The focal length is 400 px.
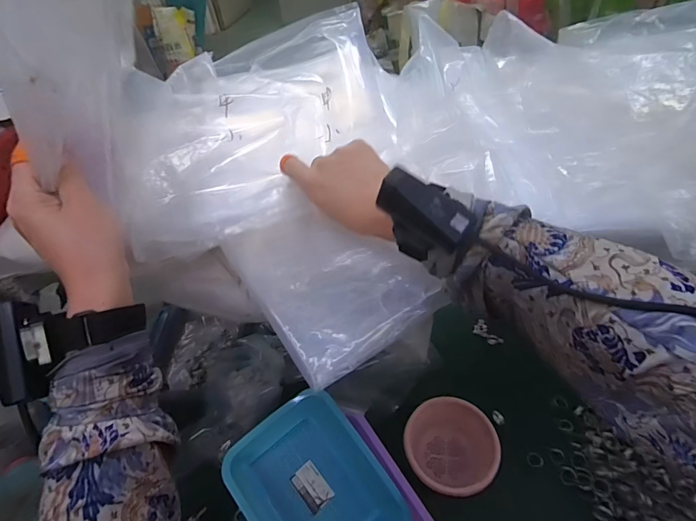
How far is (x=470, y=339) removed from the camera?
2.658ft

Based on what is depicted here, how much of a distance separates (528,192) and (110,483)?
1.470 feet

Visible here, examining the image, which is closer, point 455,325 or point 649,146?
point 649,146

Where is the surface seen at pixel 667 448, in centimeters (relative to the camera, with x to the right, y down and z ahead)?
(18.6, 11.0, 23.5)

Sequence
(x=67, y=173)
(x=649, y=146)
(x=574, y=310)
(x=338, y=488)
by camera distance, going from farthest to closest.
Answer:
1. (x=338, y=488)
2. (x=649, y=146)
3. (x=67, y=173)
4. (x=574, y=310)

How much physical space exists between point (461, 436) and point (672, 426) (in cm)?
55.9

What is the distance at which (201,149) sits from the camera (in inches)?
18.32

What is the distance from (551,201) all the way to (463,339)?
1.485ft

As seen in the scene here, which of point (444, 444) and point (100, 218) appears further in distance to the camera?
point (444, 444)

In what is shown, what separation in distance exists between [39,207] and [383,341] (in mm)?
299

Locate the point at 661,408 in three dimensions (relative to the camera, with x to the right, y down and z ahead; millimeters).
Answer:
(190, 90, 244)

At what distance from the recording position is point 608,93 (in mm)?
520

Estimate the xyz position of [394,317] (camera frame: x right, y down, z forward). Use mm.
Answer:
(45, 55, 388)

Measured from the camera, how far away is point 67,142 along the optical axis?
0.278 meters

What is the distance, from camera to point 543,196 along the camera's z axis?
0.426 m

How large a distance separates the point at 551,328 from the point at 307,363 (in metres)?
0.205

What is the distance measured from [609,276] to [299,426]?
575 millimetres

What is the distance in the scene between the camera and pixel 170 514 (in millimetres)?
309

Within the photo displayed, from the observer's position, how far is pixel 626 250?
26.9 cm

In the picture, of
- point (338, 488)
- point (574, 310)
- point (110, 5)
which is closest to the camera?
point (574, 310)

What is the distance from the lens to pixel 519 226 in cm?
29.5

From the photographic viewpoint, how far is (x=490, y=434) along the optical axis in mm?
676

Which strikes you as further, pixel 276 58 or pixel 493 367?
pixel 493 367
